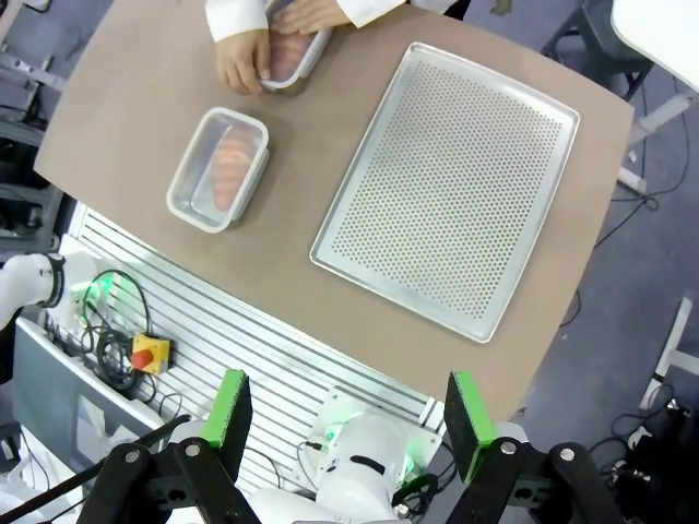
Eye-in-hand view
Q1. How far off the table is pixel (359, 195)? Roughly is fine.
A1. 0 millimeters

